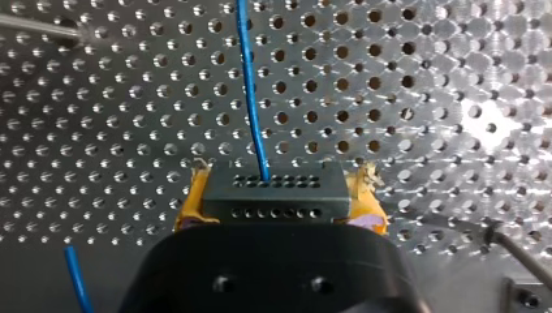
Of the spot at pixel 35,223 and the perforated table at 422,98, the one nearer the lens is the perforated table at 422,98.
Measured in 3D, the distance from the spot at pixel 272,295 to the perforated table at 422,98 is 209 mm.
Measured from the camera, the black connector at 270,189 is 116 mm away.
Looking through the camera, the spot at pixel 38,188 is about 300 mm away.
The spot at pixel 466,128 appears at a camera distance of 245 mm.
